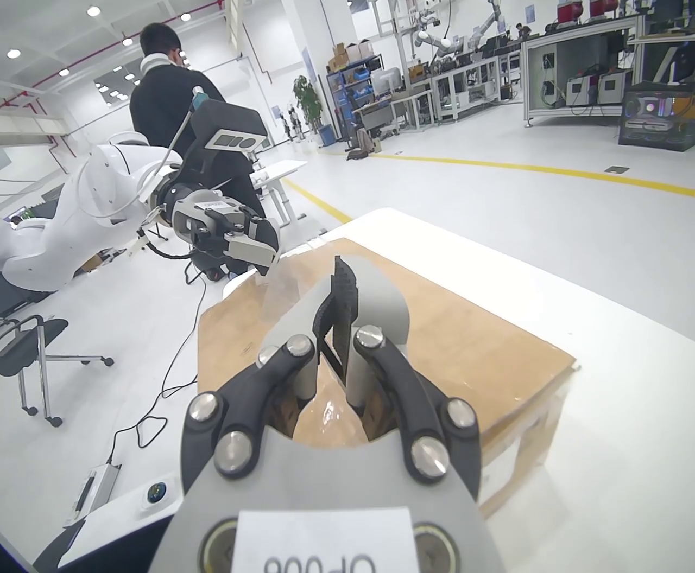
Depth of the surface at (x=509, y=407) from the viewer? 13.4 cm
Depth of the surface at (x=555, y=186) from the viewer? 170.6 cm
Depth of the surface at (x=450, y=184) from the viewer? 229.8 cm
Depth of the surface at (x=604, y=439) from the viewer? 22.3 cm
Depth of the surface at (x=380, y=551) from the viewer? 4.4 cm
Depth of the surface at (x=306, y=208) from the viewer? 312.9 cm
